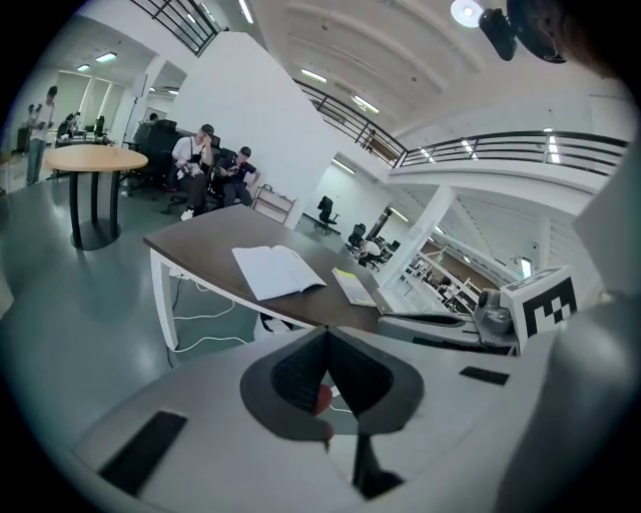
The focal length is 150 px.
What is the depth value of the spot at pixel (443, 180)?
Answer:
The distance from the camera to the spot at pixel (443, 180) is 7.1 feet.
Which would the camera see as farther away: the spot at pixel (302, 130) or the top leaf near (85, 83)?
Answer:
I don't see any top leaf in this image.
Would the spot at pixel (415, 202) be farther from the viewpoint than the spot at pixel (200, 306)? Write 1 for yes and 0 for no.
Answer:
1
Give a pixel on any table, and its distance along the optical axis in feet.
Answer:
(205, 236), 1.7 feet
